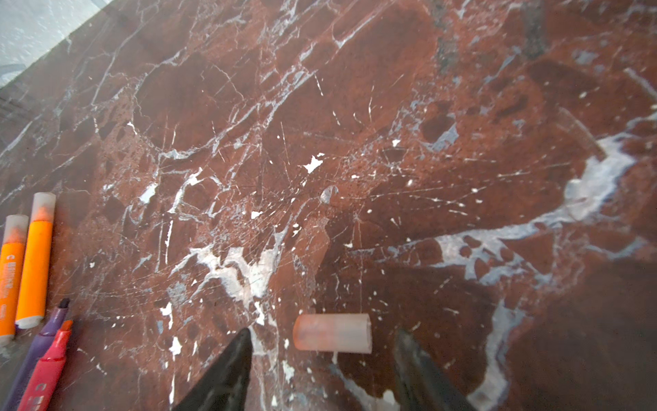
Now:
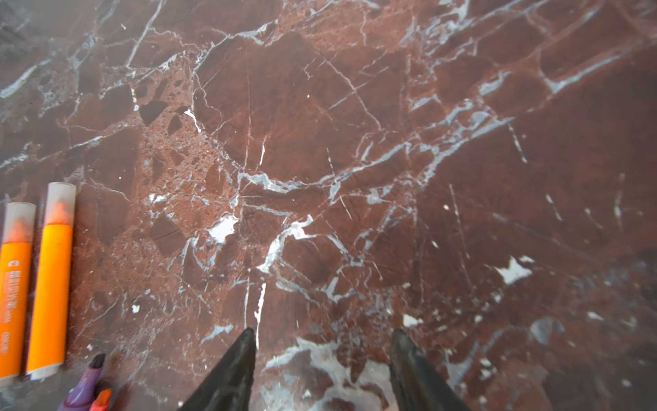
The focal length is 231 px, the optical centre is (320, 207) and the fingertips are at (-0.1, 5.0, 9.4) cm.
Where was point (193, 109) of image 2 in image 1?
[133, 120]
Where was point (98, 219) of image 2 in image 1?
[70, 213]
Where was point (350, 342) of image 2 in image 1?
[220, 240]
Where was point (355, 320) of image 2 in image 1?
[224, 225]
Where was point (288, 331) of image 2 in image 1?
[184, 246]
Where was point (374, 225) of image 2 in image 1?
[237, 161]
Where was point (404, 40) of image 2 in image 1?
[259, 39]
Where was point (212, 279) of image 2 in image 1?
[140, 228]
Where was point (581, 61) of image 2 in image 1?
[355, 24]
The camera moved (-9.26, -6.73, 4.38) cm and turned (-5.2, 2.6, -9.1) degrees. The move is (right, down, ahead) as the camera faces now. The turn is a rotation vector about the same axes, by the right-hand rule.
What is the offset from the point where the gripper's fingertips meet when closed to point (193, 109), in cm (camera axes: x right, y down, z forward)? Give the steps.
Match in image 1: (133, 120)
Lens distortion: small
Corrected for the turn = (133, 120) rotated by (5.2, -2.6, 9.1) degrees = (125, 59)
Parallax in x = 125 − 193 = -68 px
Pixels from centre = 125 − 320 = -195 px
Depth = (focal length × move right − pixels from centre × move ahead) ÷ parallax = (231 × (-9.26) − (-195) × 4.38) ÷ (-68) = (-2139.06 − (-854.1)) ÷ (-68) = -1284.96 ÷ (-68) = 18.9 cm
Right of the camera ≈ -10.3 cm
Down from the camera ≈ -7.5 cm
From the fingertips = (right, down, depth) − fingertips = (-10.3, -7.5, 18.9) − (-0.1, 5.0, 9.4) = (-10.2, -12.5, 9.5) cm
Is that point where the fingertips would close? no
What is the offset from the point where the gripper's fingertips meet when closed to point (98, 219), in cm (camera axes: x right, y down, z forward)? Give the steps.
Match in image 1: (70, 213)
Lens distortion: small
Corrected for the turn = (70, 213) rotated by (5.2, -2.6, 9.1) degrees = (47, 149)
Parallax in y = 149 − 219 = -70 px
Pixels from centre = 149 − 207 = -58 px
Depth = (focal length × move down − pixels from centre × move ahead) ÷ parallax = (231 × (-6.73) − (-58) × 4.38) ÷ (-70) = (-1554.63 − (-254.04)) ÷ (-70) = -1300.59 ÷ (-70) = 18.6 cm
Right of the camera = (x − centre x) × depth ÷ focal length = (98 − 320) × 18.6 ÷ 231 = -17.9 cm
Down from the camera = (y − centre y) × depth ÷ focal length = (219 − 207) × 18.6 ÷ 231 = 1.0 cm
From the fingertips = (right, down, depth) − fingertips = (-17.9, 1.0, 18.6) − (-0.1, 5.0, 9.4) = (-17.8, -4.0, 9.2) cm
Is that point where the fingertips would close? no
